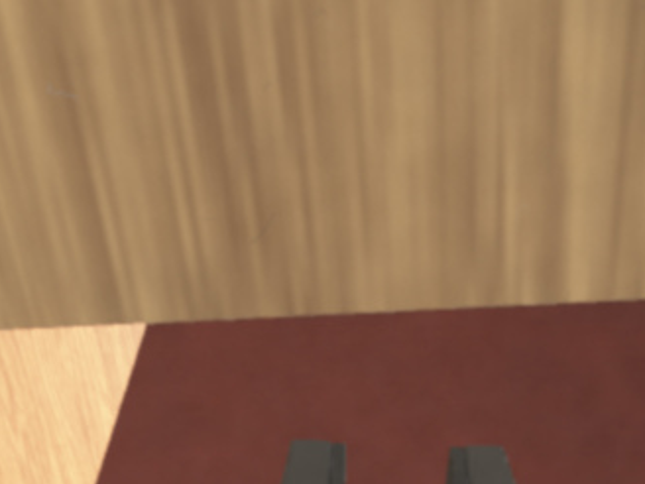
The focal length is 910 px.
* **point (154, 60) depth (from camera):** 17 centimeters.
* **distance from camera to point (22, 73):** 17 centimeters.
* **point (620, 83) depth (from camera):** 17 centimeters.
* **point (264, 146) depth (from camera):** 18 centimeters.
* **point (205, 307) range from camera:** 20 centimeters.
